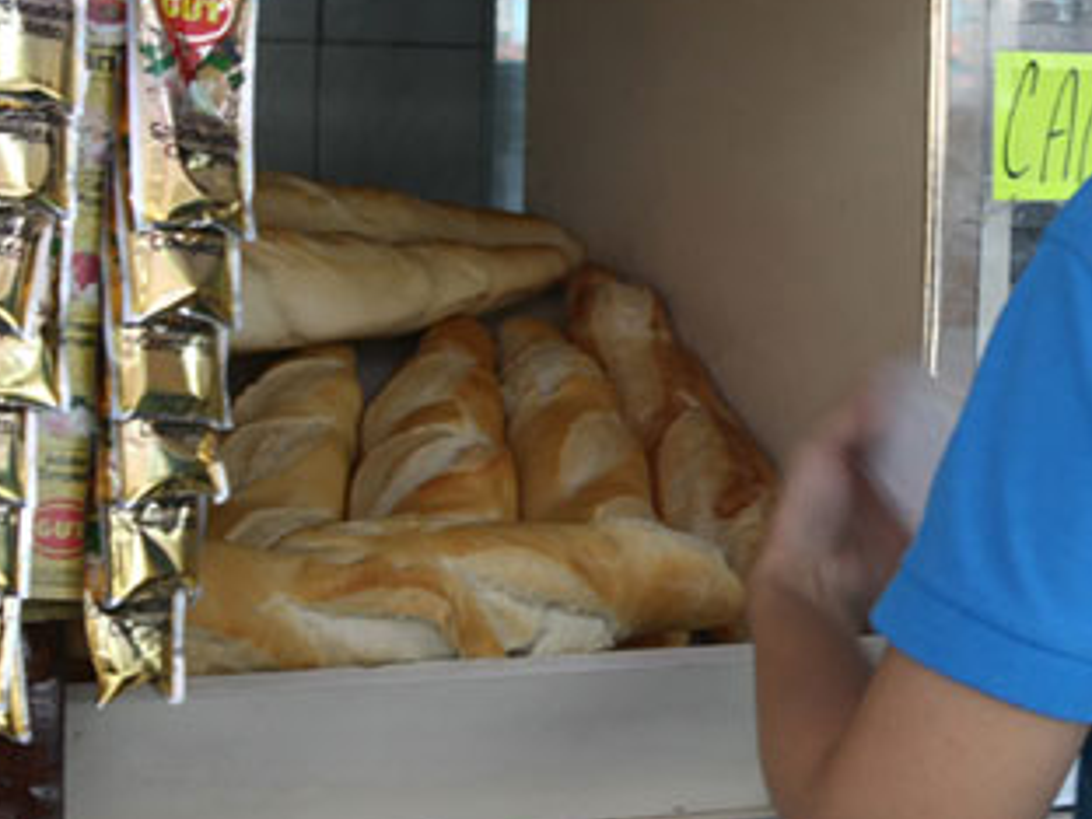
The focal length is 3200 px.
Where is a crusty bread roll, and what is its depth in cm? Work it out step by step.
Location: (453, 593)
Edges: (194, 614), (733, 579)
Apparent span = √((733 − 194)² + (614 − 579)²) = 540 px
True span ≈ 33.5 cm
Distance from the camera = focal length × true span / apparent span = 3200 × 33.5 / 540 = 198.5 cm
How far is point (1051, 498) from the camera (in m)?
1.328
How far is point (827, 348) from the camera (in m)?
2.178
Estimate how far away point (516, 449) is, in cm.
226.7
